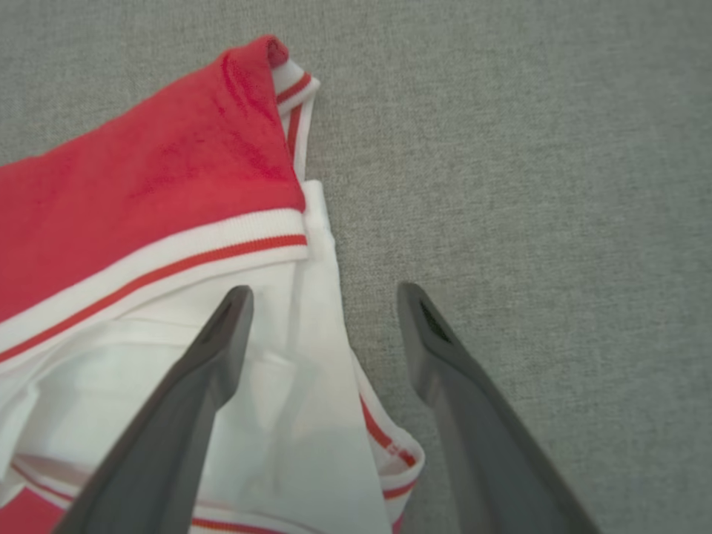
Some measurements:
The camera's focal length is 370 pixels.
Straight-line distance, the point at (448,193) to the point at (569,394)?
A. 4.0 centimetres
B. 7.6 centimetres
B.
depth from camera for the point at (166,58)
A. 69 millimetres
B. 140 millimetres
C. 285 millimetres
B.
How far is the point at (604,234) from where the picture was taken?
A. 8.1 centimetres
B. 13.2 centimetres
B.
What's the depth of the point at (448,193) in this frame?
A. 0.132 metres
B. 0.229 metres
A.
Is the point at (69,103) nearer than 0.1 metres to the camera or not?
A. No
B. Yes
A.
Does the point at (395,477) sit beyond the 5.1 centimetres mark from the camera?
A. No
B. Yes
B.
